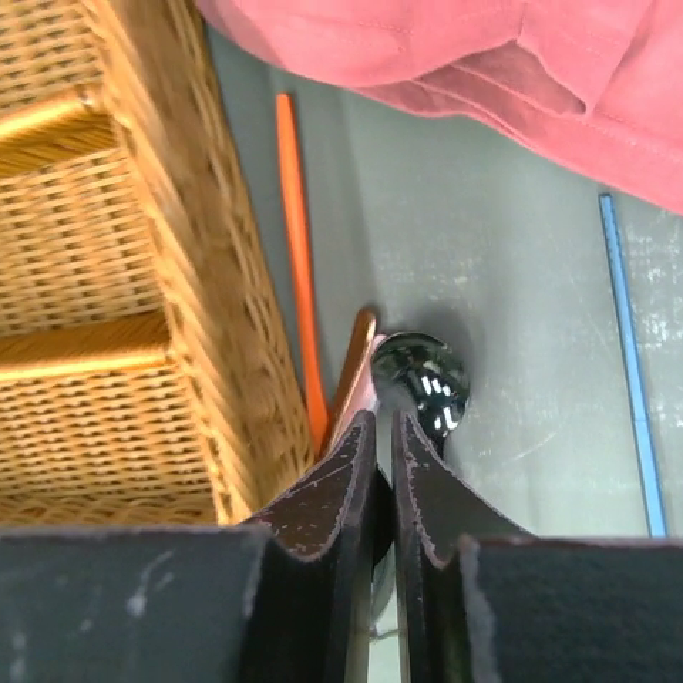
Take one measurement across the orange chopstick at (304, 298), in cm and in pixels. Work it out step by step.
Physical size ≈ 15.2 cm
Edge pixels: (282, 94), (321, 447)
Size in pixels = sqrt((321 - 282)^2 + (447 - 94)^2) = 355 px
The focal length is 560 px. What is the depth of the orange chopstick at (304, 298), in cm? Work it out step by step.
Depth = focal length * physical size / size in pixels = 560 * 15.2 / 355 = 24.0 cm
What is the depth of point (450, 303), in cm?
22.8
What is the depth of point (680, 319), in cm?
20.4
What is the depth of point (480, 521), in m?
0.079
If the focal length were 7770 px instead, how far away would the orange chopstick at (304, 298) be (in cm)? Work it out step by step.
Depth = focal length * physical size / size in pixels = 7770 * 15.2 / 355 = 332.7 cm
